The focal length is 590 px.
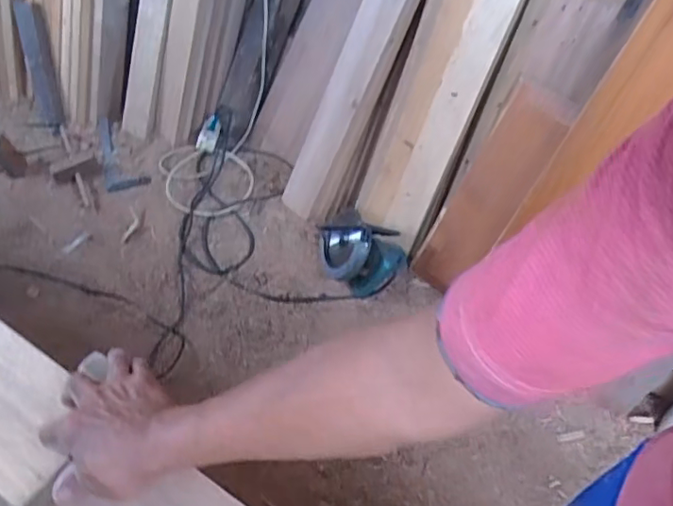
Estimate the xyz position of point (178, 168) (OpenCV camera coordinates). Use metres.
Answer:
(-0.452, -0.242, 1.649)

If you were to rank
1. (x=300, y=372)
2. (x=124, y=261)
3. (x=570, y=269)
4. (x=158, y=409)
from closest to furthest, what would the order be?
(x=570, y=269), (x=300, y=372), (x=158, y=409), (x=124, y=261)

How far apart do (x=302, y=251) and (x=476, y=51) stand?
26.01 inches

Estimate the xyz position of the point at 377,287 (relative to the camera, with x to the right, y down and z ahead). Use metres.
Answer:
(0.102, 0.087, 1.505)

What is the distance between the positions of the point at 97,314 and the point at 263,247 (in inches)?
17.64

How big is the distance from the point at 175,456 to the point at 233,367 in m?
0.963

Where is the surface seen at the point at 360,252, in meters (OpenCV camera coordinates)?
(0.058, -0.002, 1.473)

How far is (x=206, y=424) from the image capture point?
0.452m

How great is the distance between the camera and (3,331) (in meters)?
0.625

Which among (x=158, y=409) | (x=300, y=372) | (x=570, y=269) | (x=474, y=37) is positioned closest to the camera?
(x=570, y=269)

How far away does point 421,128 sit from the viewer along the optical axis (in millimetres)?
1499

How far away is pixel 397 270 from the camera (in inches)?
60.93

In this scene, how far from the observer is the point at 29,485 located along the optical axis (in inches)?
20.93

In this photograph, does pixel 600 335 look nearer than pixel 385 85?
Yes

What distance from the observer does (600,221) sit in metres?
0.273

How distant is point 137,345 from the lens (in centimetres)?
141.2

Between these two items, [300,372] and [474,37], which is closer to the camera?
[300,372]

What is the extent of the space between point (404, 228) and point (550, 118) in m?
0.455

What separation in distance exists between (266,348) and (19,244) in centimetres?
70.7

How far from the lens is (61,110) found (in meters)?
1.676

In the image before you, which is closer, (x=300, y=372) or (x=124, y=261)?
(x=300, y=372)

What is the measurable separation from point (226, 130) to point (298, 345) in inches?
31.07

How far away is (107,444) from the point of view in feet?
1.594
